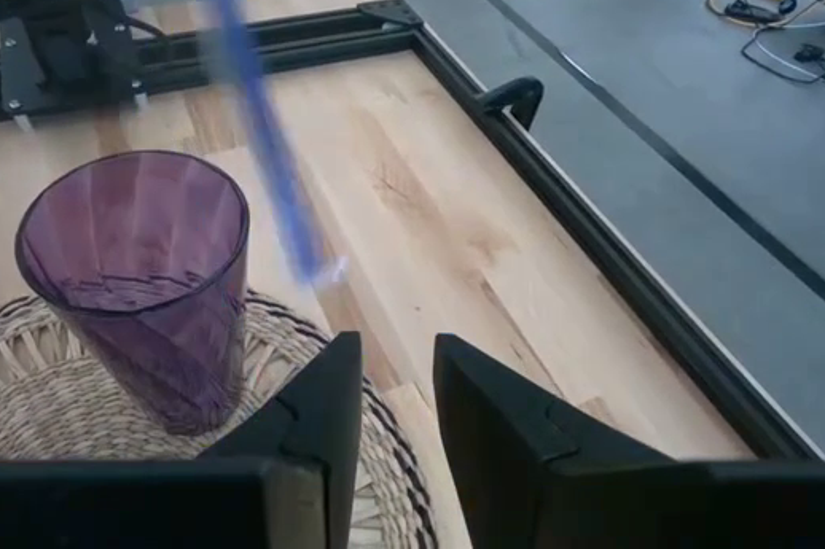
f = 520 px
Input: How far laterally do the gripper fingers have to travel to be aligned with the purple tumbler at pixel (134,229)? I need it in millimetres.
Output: 115 mm left.
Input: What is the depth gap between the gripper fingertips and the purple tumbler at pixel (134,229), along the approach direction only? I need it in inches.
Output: 5.6 in.
